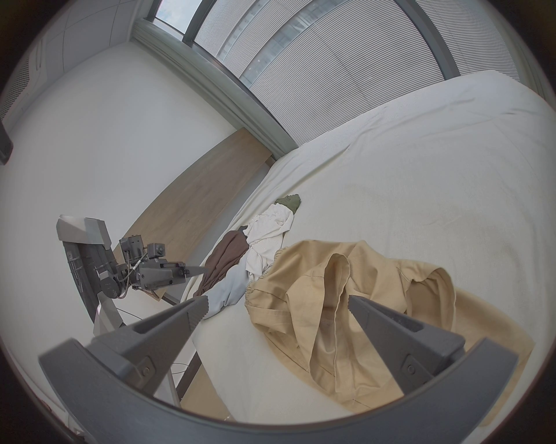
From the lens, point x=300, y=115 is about 110.4 centimeters away.
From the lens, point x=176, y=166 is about 91.9 centimeters away.
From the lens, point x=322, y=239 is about 34.1 centimeters away.
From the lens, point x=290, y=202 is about 52.4 centimeters away.
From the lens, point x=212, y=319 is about 41.8 centimeters away.
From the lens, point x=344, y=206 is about 35.6 centimeters away.
